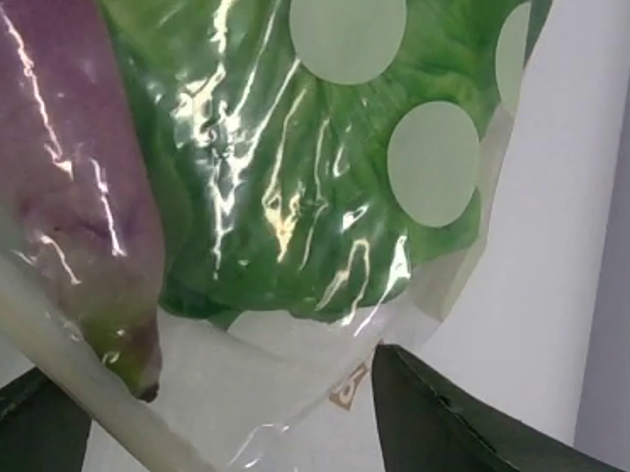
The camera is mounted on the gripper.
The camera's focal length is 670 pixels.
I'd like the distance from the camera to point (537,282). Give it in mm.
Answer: 462 millimeters
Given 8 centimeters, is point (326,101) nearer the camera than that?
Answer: no
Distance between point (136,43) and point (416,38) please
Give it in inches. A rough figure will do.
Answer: 3 inches
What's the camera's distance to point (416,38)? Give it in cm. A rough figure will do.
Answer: 16 centimeters
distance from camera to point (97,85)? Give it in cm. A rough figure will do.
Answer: 12 centimeters
